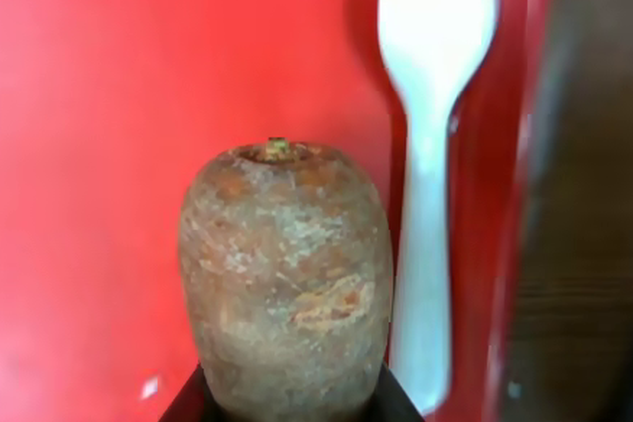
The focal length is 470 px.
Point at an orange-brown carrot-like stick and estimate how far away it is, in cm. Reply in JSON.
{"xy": [285, 270], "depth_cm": 6.2}
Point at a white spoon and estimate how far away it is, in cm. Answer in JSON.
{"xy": [429, 169], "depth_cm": 13.5}
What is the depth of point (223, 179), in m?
0.067
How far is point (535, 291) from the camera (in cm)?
16.2
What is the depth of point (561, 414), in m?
0.179
